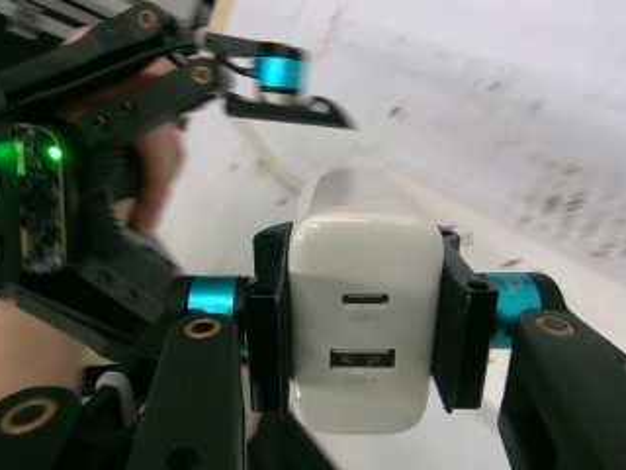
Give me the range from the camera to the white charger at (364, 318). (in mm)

About 87 mm.

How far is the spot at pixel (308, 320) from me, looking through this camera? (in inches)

About 3.4 in.

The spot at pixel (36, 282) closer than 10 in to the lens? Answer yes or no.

Yes.

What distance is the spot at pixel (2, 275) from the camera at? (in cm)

About 13.2 cm.

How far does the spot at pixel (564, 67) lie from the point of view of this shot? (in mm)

About 247 mm.

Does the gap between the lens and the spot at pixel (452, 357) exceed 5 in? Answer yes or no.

No.

